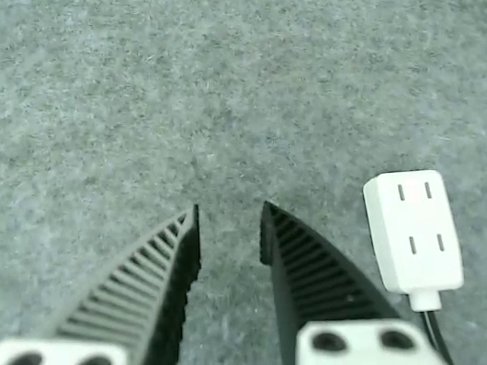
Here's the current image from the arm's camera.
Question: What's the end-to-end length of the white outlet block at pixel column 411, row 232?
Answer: 5.6 cm, roughly.

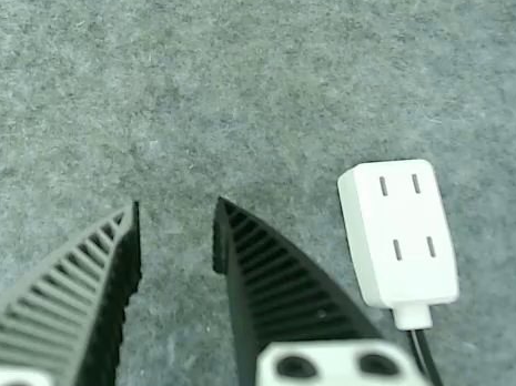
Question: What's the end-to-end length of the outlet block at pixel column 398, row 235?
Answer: 5.7 cm, roughly.

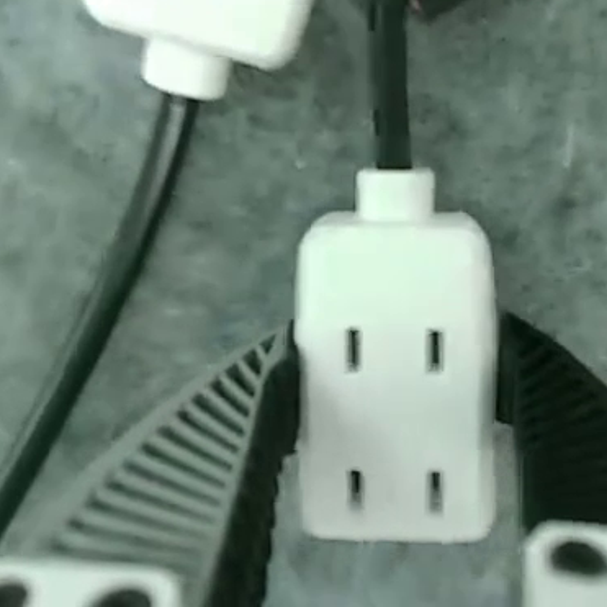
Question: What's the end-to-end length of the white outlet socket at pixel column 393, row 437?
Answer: 5.5 cm, roughly.

